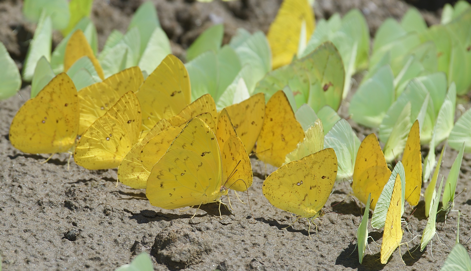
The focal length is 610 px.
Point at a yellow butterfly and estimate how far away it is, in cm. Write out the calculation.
Location: (188, 170)
Edge pixels: (165, 208), (210, 129)
Size in pixels = √((210 − 165)² + (208 − 129)²) = 91 px
Physical size ≈ 3.7 cm
Distance from the camera = focal length × physical size ÷ size in pixels = 610 × 3.7 ÷ 91 = 24.8 cm
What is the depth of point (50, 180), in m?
0.275
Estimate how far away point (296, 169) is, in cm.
24.6
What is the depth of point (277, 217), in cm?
26.5
